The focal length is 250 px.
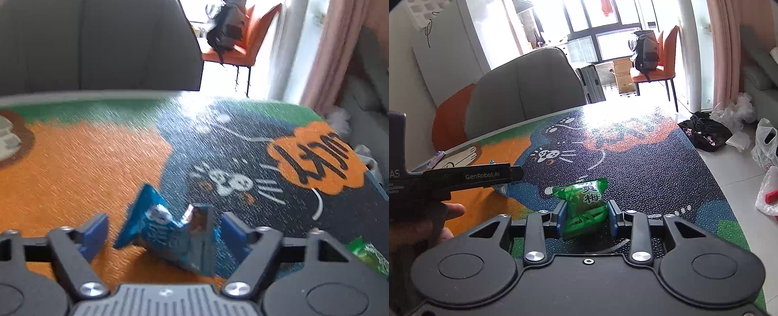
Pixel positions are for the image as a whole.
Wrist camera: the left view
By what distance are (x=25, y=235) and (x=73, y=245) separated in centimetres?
9.3

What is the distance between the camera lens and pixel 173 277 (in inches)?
5.36

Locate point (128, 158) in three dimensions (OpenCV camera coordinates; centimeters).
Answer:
(-5.7, 0.1, 21.0)

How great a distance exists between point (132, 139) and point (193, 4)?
2902 millimetres

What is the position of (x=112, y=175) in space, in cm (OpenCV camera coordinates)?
(-6.5, 1.4, 19.2)

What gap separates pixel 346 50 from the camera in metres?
1.307

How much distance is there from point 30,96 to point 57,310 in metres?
0.319

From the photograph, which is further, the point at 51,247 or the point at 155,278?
the point at 155,278

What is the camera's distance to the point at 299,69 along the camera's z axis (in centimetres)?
153.8

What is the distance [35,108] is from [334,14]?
5.394 ft

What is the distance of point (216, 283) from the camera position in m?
0.137

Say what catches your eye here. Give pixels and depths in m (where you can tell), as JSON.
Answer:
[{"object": "crumpled blue foil snack packet", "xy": [168, 231], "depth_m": 0.130}, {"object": "green packet", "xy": [368, 254]}, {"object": "grey padded chair", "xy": [84, 39], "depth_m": 0.416}, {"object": "bench", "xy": [61, 168], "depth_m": 0.187}]

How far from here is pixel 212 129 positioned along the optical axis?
10.43 inches

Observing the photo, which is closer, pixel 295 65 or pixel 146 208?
pixel 146 208

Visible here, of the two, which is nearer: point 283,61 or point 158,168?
point 158,168

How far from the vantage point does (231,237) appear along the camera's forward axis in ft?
0.396

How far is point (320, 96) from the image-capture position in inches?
59.88

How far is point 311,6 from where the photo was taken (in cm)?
125.5
